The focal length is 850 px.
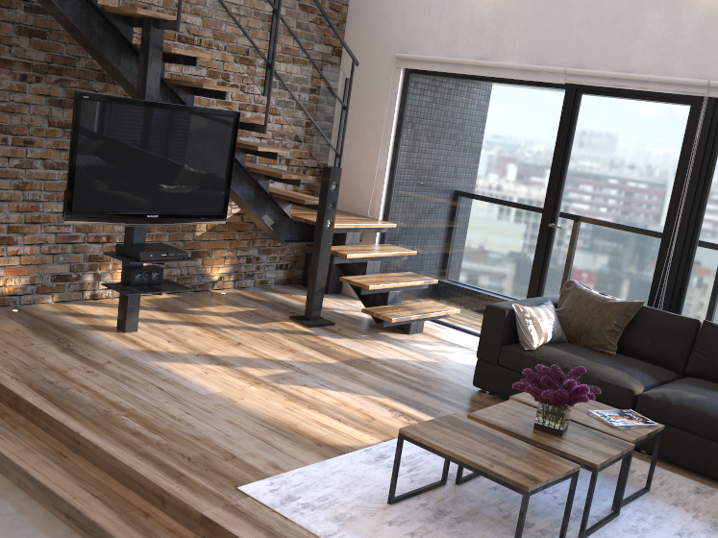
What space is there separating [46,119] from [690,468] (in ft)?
14.9

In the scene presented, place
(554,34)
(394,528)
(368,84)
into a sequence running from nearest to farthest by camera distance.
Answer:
(394,528)
(554,34)
(368,84)

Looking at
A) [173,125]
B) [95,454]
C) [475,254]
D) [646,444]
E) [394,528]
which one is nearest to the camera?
[394,528]

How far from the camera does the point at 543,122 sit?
6.45 meters

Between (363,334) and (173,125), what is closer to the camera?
(173,125)

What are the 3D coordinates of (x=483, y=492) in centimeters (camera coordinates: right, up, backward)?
(58, -104, -391)

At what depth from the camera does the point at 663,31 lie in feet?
18.9

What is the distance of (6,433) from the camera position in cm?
407

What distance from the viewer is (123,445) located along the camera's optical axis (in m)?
3.89

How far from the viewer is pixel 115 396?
14.7ft

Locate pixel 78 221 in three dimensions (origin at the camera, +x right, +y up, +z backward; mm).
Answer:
(-1650, 279, -5038)

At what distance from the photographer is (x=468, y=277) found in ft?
22.8

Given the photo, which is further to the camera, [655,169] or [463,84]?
[463,84]

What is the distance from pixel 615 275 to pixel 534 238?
27.6 inches

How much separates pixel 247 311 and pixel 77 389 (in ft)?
7.36

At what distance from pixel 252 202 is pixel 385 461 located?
308 cm

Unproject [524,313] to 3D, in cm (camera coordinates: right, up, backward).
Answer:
(102, -28, -526)

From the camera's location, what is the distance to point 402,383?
17.7 feet

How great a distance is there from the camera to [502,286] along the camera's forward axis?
675cm

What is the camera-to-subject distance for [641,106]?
5.96 metres

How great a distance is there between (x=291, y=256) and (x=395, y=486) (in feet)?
14.2

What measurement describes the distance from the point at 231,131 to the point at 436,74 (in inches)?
83.7

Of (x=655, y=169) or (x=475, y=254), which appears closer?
(x=655, y=169)
